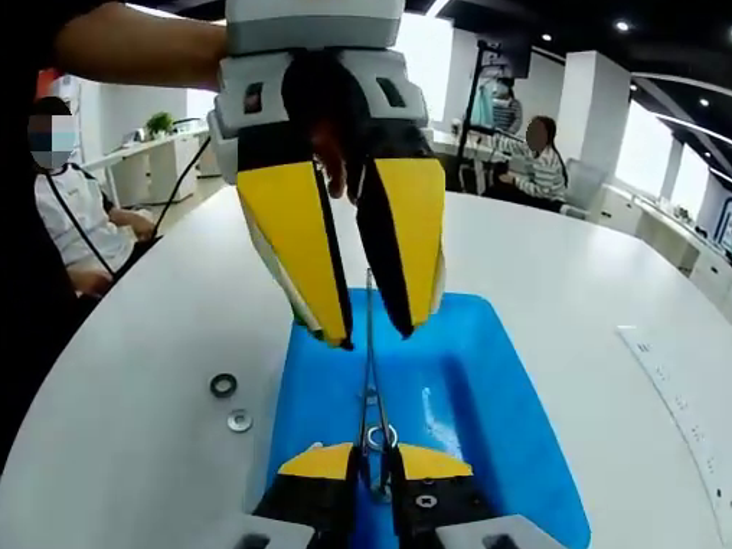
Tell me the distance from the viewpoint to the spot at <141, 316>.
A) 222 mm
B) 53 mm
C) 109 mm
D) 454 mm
A)
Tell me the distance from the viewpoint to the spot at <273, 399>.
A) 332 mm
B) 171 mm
B)
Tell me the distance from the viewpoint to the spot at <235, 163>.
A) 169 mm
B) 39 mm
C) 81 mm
C)
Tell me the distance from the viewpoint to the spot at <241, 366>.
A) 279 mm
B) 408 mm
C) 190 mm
C)
